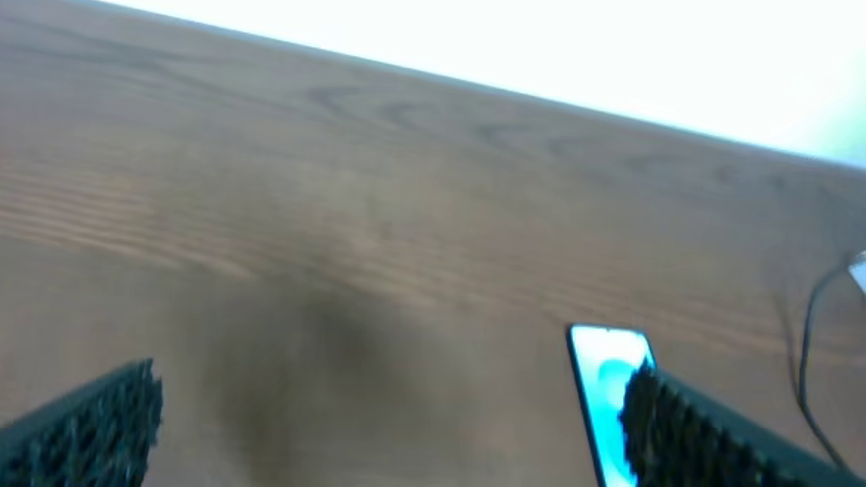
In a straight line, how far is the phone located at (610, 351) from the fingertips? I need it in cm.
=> About 36.4 centimetres from the phone located at (610, 351).
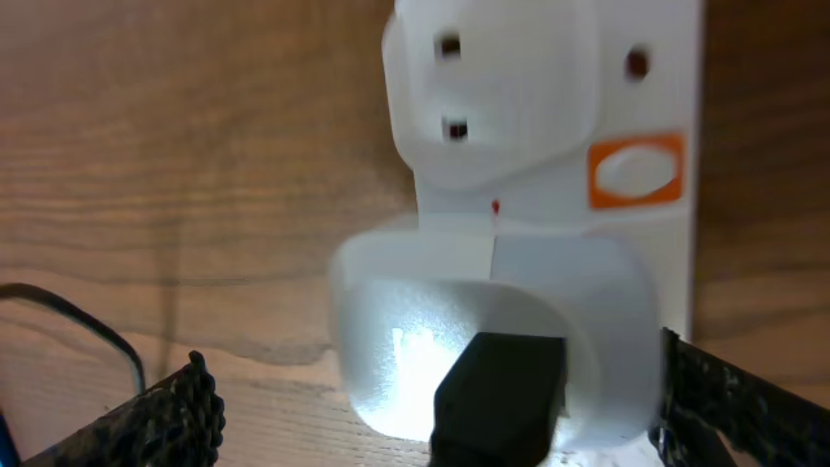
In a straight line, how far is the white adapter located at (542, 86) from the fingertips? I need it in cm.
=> About 7.2 centimetres from the white adapter located at (542, 86).
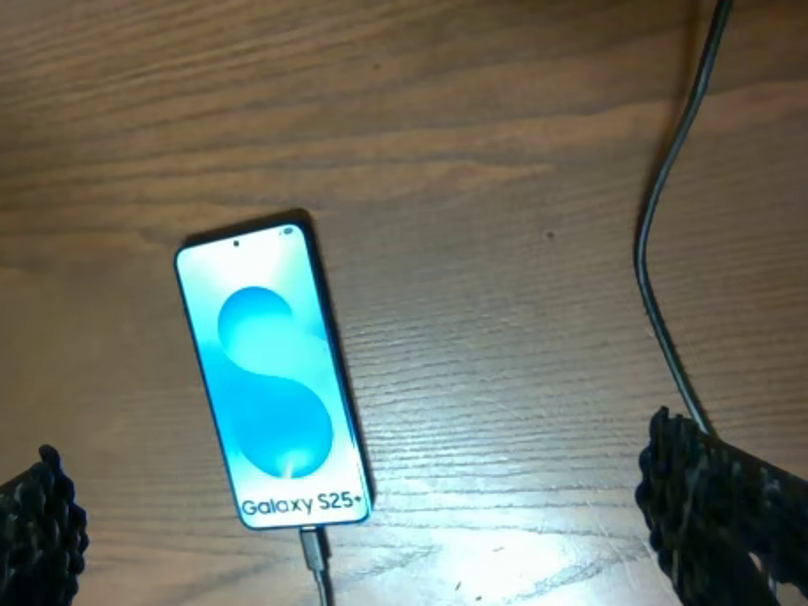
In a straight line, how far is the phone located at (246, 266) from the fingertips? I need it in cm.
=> About 20.0 centimetres from the phone located at (246, 266).
